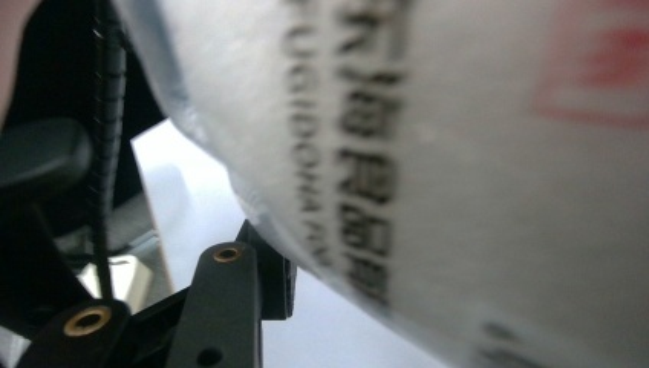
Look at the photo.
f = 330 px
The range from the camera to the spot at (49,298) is 11.9 inches.
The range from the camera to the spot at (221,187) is 11.4 inches.
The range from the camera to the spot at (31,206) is 9.0 inches.
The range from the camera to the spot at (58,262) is 11.8 inches.
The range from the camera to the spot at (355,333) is 7.1 inches.
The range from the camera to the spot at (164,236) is 10.8 inches.
